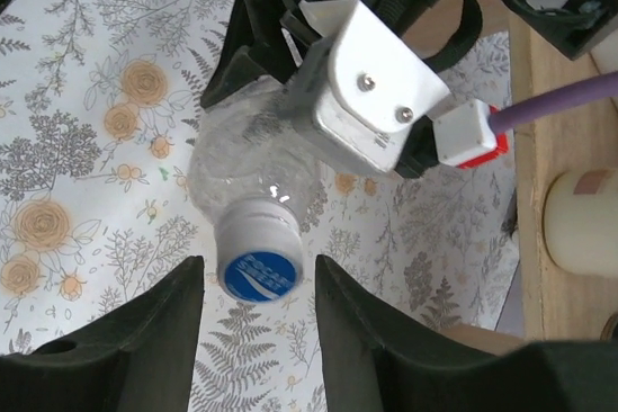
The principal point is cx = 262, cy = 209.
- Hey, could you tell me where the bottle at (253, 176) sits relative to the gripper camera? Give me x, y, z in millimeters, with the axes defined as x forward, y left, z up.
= (170, 3, 13)
